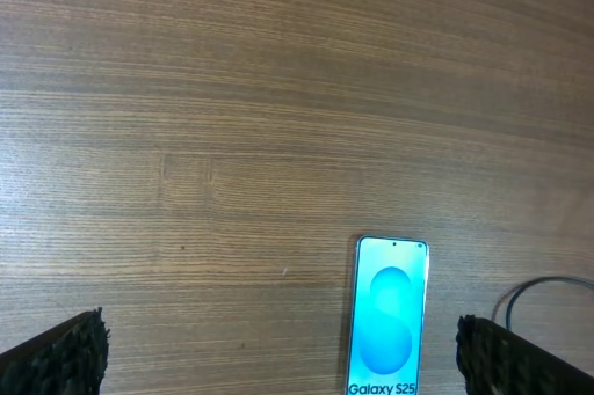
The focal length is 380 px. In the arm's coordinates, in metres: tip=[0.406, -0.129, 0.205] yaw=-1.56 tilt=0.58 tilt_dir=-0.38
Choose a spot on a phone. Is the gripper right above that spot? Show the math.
Phone: pixel (390, 278)
Going straight down, the gripper lands at: (222, 263)
Gap right in the image ≈ 0.147 m
Gap up in the image ≈ -0.015 m
Image right, in the arm's axes = (cos(yaw), sin(yaw)) = (cos(-1.56), sin(-1.56)) = (0.011, -1.000)
Image up, in the arm's axes = (-sin(yaw), cos(yaw)) = (1.000, 0.011)
Move = gap right * image right + gap up * image up = 0.147 * (0.011, -1.000) + (-0.015) * (1.000, 0.011) = (-0.013, -0.147) m
New position = tip + move = (0.406, -0.129) + (-0.013, -0.147) = (0.393, -0.276) m
Length of the move = sqrt((-0.013)^2 + (-0.147)^2) = 0.148 m
Lined up (within 0.02 m)? 0.148 >= 0.02, so no
